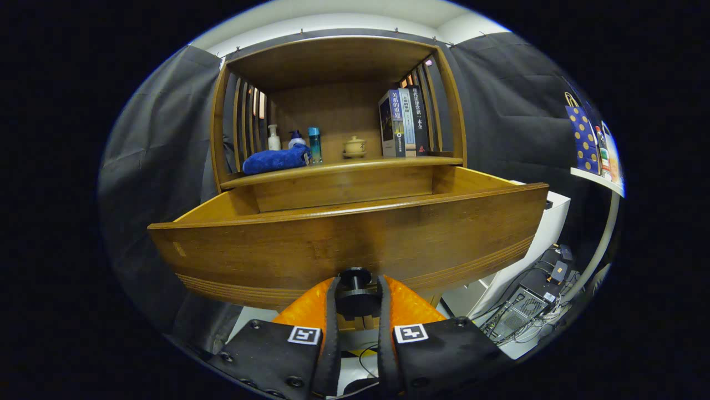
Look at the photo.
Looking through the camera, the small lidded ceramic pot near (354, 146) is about 23.5 in away.
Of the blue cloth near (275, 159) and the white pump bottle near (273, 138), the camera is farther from the white pump bottle.
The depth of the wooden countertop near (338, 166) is 13.7 in.
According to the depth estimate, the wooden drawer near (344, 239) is 5.7 in from the camera.
